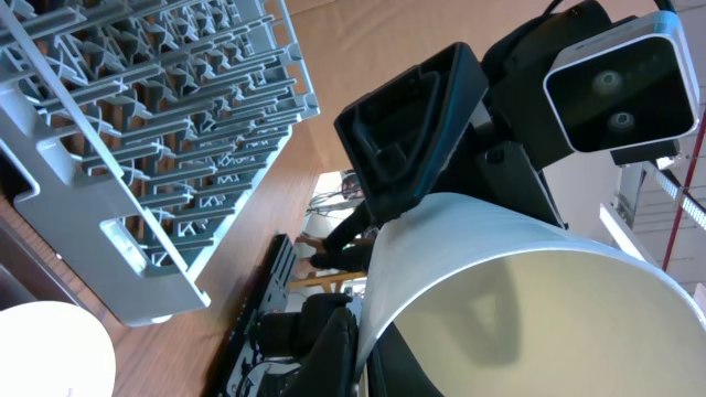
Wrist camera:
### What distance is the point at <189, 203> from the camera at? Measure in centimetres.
46.1 cm.

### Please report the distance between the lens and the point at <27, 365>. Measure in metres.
0.260 m.

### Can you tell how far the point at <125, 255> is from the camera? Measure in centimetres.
30.1 cm.

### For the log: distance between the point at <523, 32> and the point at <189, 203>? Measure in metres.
0.416 m.

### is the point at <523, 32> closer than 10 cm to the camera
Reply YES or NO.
NO.

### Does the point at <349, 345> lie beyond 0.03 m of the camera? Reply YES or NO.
YES.

